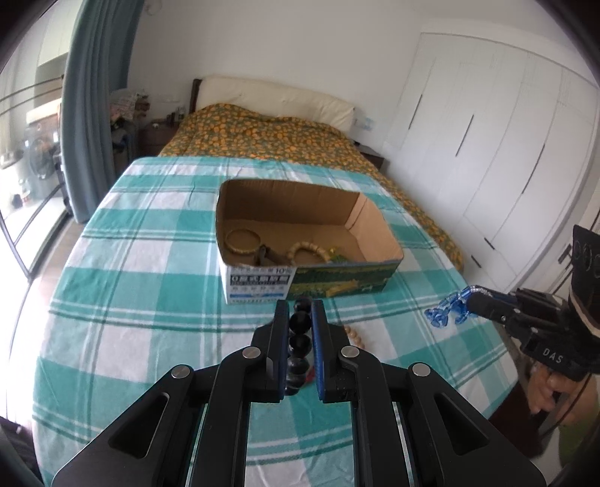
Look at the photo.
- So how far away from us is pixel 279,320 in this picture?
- 0.100 m
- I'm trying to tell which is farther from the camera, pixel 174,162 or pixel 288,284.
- pixel 174,162
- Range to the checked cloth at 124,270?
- 0.294 m
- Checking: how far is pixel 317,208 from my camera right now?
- 0.483 m
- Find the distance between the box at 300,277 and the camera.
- 0.305 m
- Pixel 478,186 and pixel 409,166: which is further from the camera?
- pixel 409,166
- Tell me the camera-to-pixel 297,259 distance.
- 0.408 m
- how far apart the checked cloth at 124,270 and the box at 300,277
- 0.282 m
